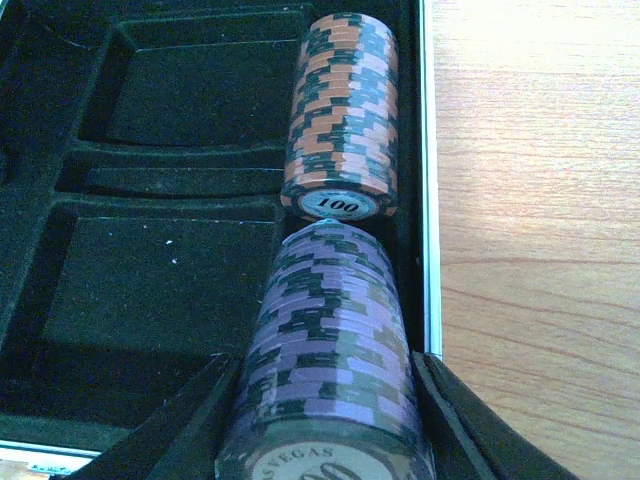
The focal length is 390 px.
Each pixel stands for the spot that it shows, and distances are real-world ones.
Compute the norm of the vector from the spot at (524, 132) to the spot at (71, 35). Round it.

22cm.

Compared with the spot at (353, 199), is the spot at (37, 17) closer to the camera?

No.

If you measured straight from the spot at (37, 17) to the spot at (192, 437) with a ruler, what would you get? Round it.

23cm.

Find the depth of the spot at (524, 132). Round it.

16cm.

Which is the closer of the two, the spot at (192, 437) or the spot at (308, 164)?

The spot at (192, 437).

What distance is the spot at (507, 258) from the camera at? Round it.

14cm.

